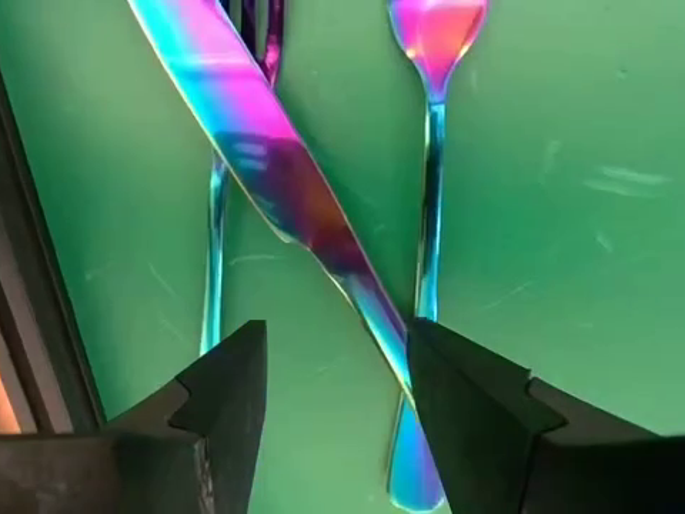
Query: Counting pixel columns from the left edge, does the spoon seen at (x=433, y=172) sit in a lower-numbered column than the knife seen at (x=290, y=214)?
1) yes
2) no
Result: 2)
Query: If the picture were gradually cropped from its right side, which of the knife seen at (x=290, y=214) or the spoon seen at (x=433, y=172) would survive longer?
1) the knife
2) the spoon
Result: 1)
